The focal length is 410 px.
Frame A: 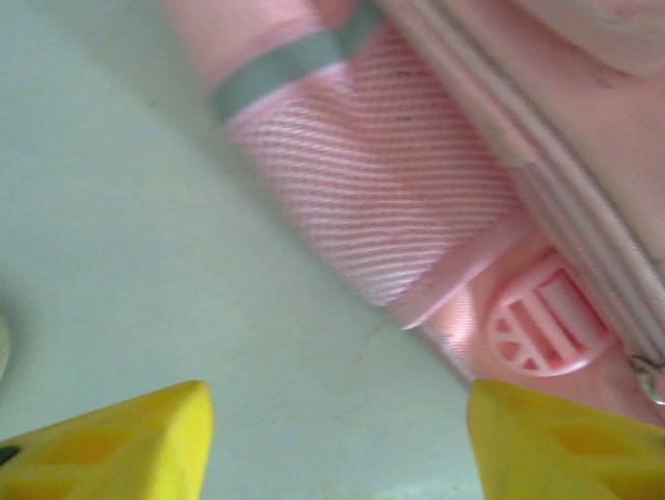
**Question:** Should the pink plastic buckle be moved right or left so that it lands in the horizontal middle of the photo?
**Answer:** Left

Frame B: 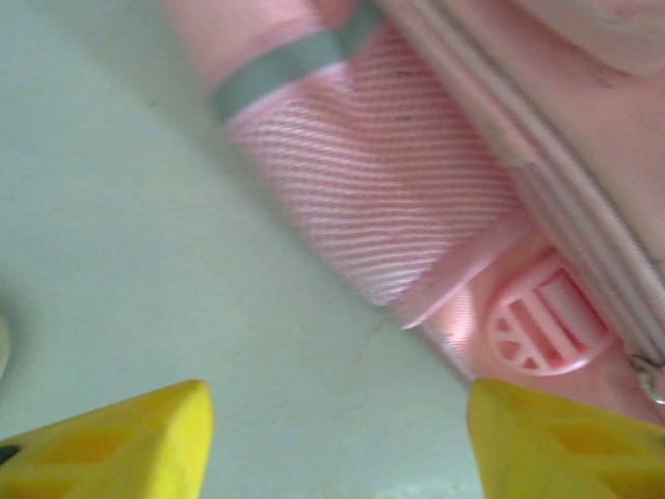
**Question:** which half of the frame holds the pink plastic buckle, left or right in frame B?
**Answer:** Right

